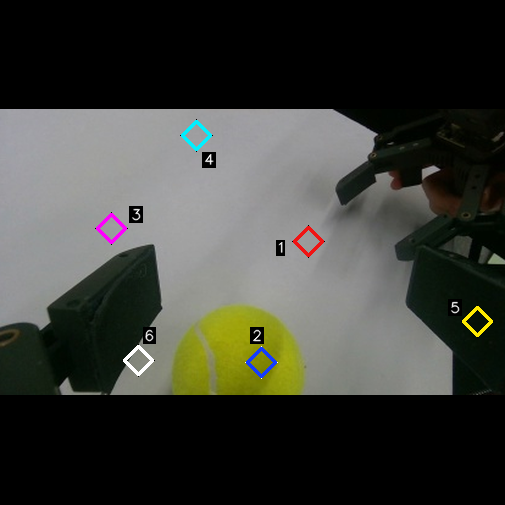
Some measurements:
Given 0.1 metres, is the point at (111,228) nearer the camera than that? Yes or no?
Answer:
No
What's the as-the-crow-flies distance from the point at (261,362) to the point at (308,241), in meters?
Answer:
0.151
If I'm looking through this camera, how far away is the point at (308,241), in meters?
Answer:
0.244
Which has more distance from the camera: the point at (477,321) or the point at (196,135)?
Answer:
point at (196,135)
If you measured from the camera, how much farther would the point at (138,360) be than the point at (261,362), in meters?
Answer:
0.046
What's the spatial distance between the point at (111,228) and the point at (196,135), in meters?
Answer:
0.140
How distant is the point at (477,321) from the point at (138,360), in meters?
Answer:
0.162
